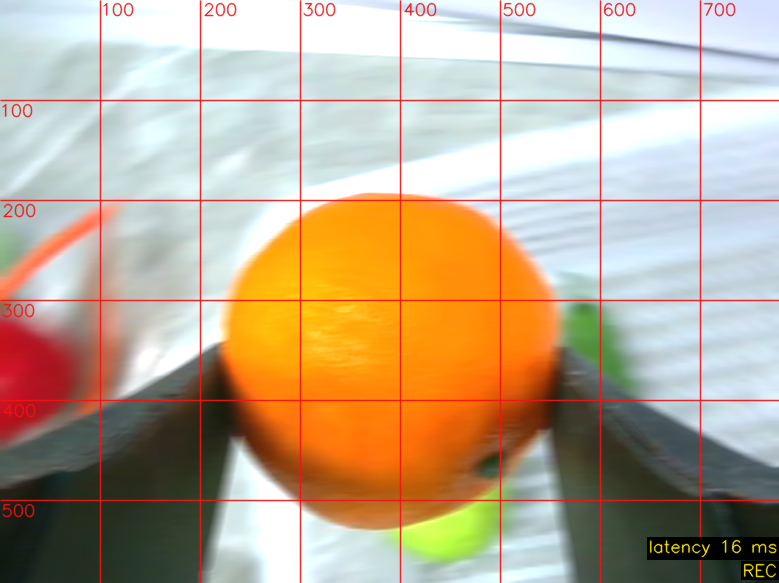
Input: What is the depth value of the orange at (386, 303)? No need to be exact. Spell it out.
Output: Twelve centimetres
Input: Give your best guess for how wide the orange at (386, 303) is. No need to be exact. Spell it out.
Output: Seven centimetres
